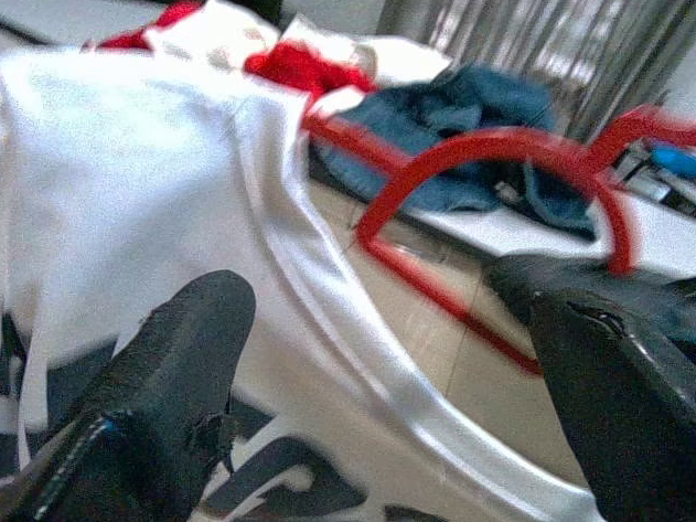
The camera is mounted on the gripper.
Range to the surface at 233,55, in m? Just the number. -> 0.594
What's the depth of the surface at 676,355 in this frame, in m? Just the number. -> 0.067
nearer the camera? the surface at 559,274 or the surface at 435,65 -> surface at 559,274
